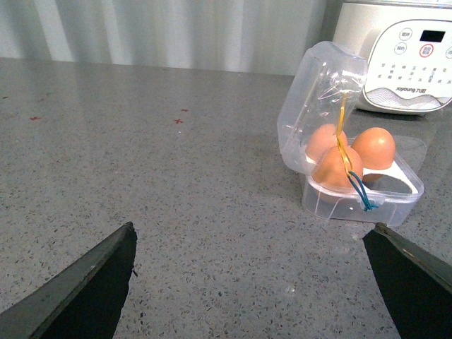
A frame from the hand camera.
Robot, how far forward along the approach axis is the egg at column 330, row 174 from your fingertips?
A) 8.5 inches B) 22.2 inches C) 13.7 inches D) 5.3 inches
D
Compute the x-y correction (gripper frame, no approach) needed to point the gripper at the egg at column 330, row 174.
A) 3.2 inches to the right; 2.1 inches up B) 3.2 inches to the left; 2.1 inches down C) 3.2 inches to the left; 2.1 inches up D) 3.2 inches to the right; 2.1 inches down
D
